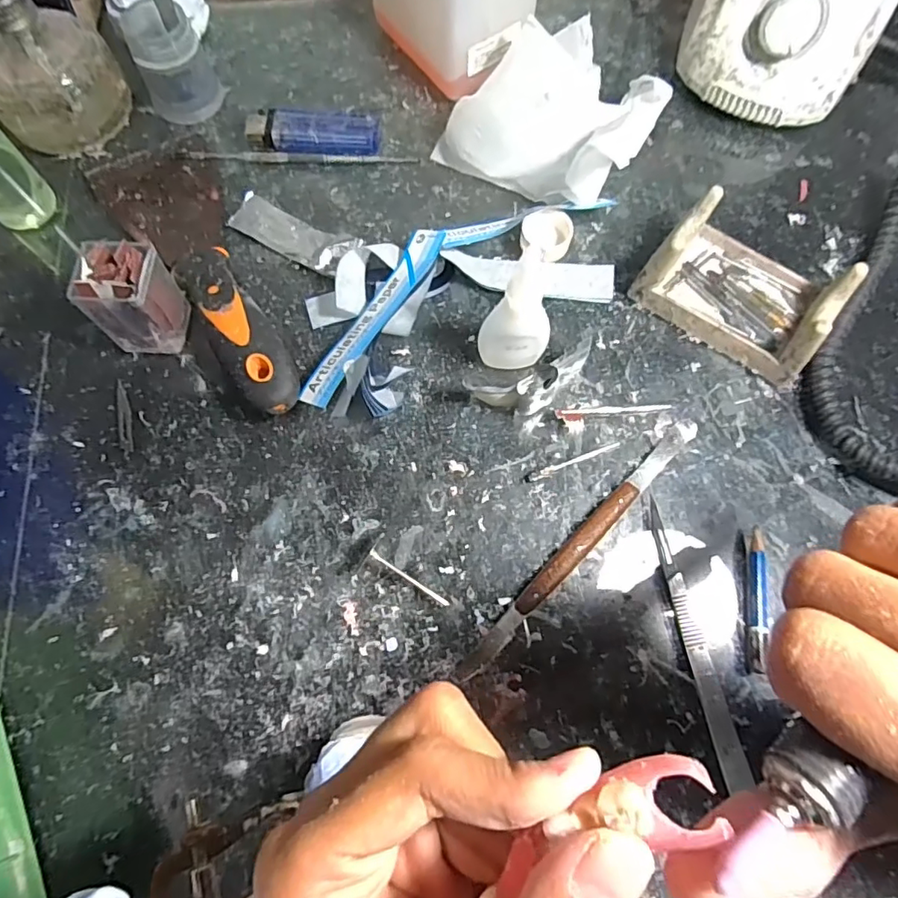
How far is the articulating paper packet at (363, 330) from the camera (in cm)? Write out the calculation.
Opposite edges: (438, 231), (310, 405)
True size ≈ 11.5 cm
Size in pixels = √((438 − 310)² + (405 − 231)²) = 216 px
Focal length ≈ 560 px
Depth = focal length × true size ÷ size in pixels = 560 × 11.5 ÷ 216 = 29.8 cm
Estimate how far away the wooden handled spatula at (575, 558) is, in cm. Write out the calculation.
Opposite edges: (689, 423), (456, 682)
True size ≈ 17.0 cm
Size in pixels = √((689 − 456)² + (682 − 423)²) = 348 px
Depth = focal length × true size ÷ size in pixels = 560 × 17.0 ÷ 348 = 27.4 cm
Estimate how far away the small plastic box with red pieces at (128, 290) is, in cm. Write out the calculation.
Opposite edges: (67, 298), (186, 298)
True size ≈ 6.1 cm
Size in pixels = 186 − 67 = 119 px
Depth = focal length × true size ÷ size in pixels = 560 × 6.1 ÷ 119 = 28.7 cm
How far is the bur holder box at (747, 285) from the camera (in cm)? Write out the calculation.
Opposite edges: (663, 239), (829, 334)
True size ≈ 10.3 cm
Size in pixels = √((829 − 663)² + (334 − 239)²) = 191 px
Depth = focal length × true size ÷ size in pixels = 560 × 10.3 ÷ 191 = 30.2 cm
